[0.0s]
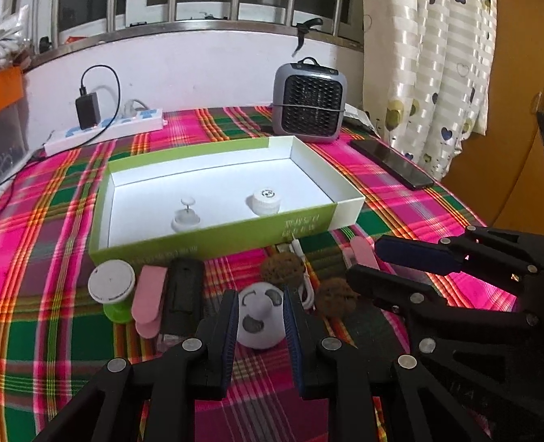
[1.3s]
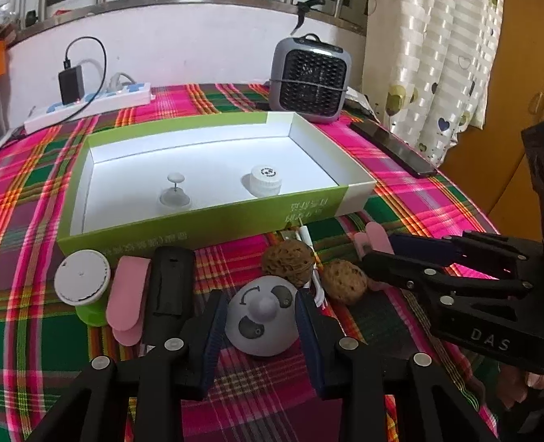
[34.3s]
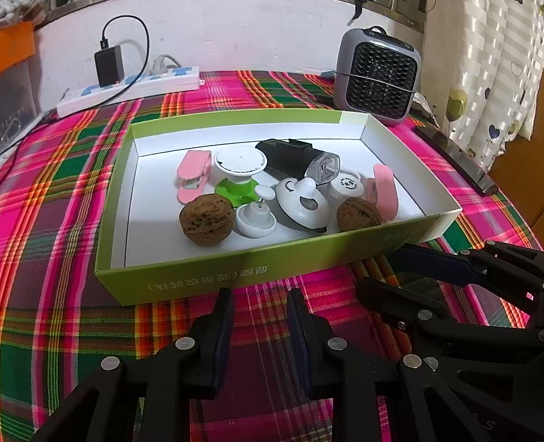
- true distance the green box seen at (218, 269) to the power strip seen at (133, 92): 356 mm
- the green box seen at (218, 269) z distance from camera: 110 mm
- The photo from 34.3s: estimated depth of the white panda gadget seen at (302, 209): 150 mm
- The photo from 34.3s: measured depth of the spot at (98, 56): 257 mm
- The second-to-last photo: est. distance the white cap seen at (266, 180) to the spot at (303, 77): 222 mm
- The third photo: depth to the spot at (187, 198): 162 mm
